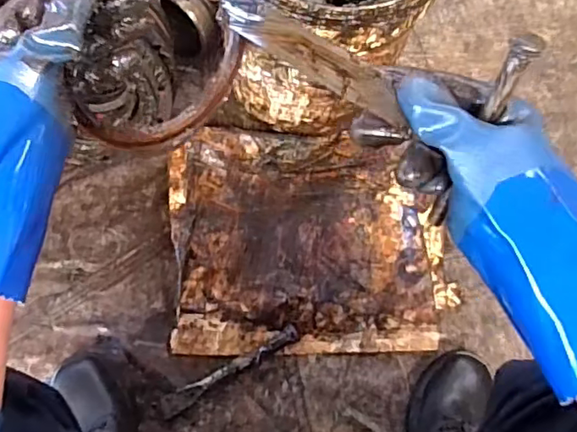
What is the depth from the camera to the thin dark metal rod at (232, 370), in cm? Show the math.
Edge pixels: (159, 413), (296, 330)
Actual span across the view ≈ 21.8 cm
Apparent span = √((296 − 159)² + (413 − 330)²) = 160 px
Focal length ≈ 560 px
Depth = focal length × actual span / apparent span = 560 × 21.8 / 160 = 76.3 cm
